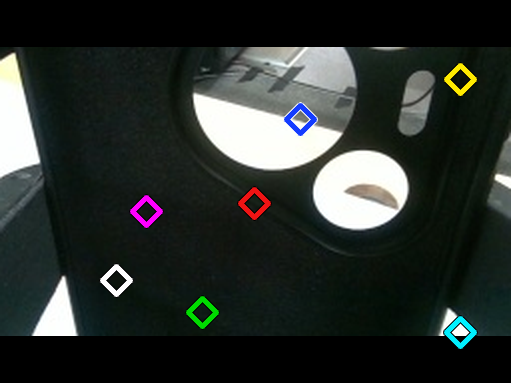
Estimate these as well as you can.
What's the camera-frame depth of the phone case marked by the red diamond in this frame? About 7.6 centimeters
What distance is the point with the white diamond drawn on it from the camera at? About 8.1 centimeters
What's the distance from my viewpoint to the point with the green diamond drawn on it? About 8.4 centimeters
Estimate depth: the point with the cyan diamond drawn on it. About 29.1 centimeters
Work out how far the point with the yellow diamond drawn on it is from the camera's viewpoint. About 6.7 centimeters
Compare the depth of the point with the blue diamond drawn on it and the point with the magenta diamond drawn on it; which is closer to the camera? The point with the magenta diamond drawn on it
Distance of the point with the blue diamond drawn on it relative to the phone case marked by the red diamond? About 150.6 centimeters
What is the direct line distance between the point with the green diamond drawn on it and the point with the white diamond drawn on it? About 1.8 centimeters
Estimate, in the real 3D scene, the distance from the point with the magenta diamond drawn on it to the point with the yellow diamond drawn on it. About 5.4 centimeters
